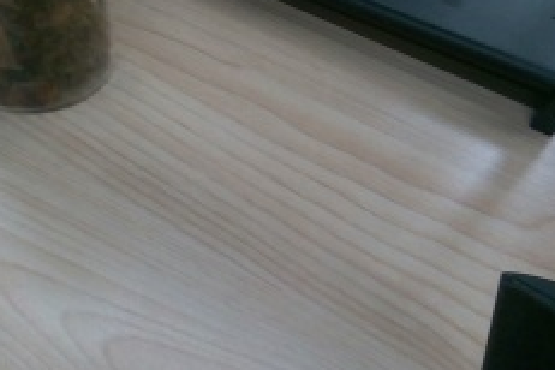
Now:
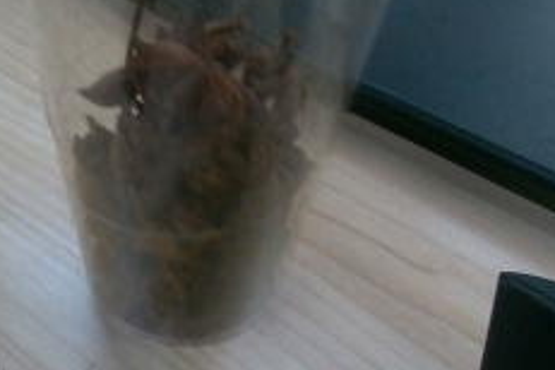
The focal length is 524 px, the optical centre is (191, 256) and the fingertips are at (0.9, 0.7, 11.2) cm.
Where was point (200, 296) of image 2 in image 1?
[38, 55]
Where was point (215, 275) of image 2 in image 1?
[53, 29]
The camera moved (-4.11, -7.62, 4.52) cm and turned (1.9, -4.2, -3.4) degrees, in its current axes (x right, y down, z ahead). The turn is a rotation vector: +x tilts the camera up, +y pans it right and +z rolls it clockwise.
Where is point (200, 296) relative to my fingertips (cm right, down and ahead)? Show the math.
In image 1: (38, 55)
Lens distortion: small
Corrected for the turn = (38, 55) rotated by (-1.9, 4.2, 3.4) degrees = (92, 71)
Shift in y = 71 − 296 = -225 px
Pixels from centre = 71 − 256 = -185 px
Depth = (focal length × move down − pixels from centre × move ahead) ÷ shift = (524 × (-7.62) − (-185) × 4.52) ÷ (-225) = (-3992.88 − (-836.2)) ÷ (-225) = -3156.68 ÷ (-225) = 14.0 cm
Right of the camera = (x − centre x) × depth ÷ focal length = (200 − 191) × 14.0 ÷ 524 = 0.2 cm
Down from the camera = (y − centre y) × depth ÷ focal length = (296 − 256) × 14.0 ÷ 524 = 1.1 cm
From the fingertips = (right, down, depth) − fingertips = (0.2, 1.1, 14.0) − (0.9, 0.7, 11.2) = (-0.7, 0.4, 2.8) cm
Is that point where the fingertips would close? no
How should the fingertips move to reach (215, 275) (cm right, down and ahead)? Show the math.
In image 1: (53, 29)
Lens distortion: small
Corrected for the turn = (53, 29) rotated by (-1.9, 4.2, 3.4) degrees = (108, 46)
Shift in y = 46 − 275 = -229 px
Pixels from centre = 46 − 256 = -210 px
Depth = (focal length × move down − pixels from centre × move ahead) ÷ shift = (524 × (-7.62) − (-210) × 4.52) ÷ (-229) = (-3992.88 − (-949.2)) ÷ (-229) = -3043.68 ÷ (-229) = 13.3 cm
Right of the camera = (x − centre x) × depth ÷ focal length = (215 − 191) × 13.3 ÷ 524 = 0.6 cm
Down from the camera = (y − centre y) × depth ÷ focal length = (275 − 256) × 13.3 ÷ 524 = 0.5 cm
From the fingertips = (right, down, depth) − fingertips = (0.6, 0.5, 13.3) − (0.9, 0.7, 11.2) = (-0.3, -0.2, 2.1) cm
Is that point where the fingertips would close? no
